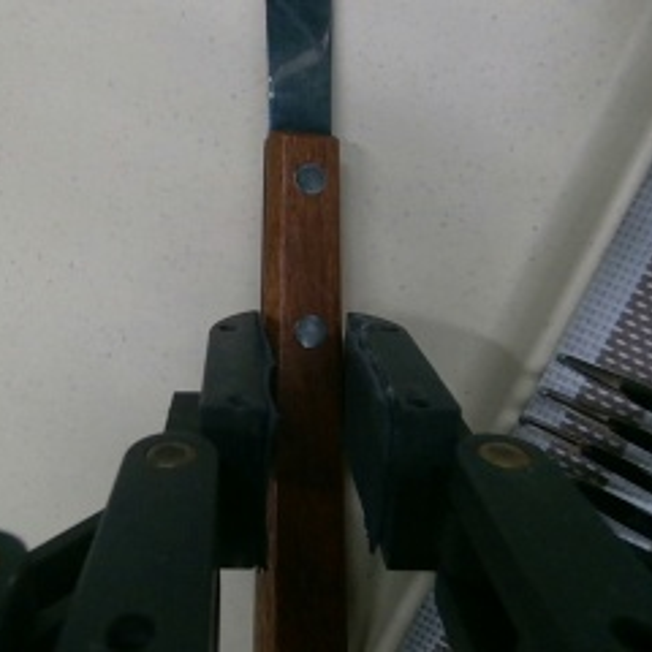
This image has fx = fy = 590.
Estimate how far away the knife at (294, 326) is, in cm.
9.7
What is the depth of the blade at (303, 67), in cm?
11.8
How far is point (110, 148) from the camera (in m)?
0.127
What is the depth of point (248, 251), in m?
0.122
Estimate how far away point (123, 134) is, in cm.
12.7
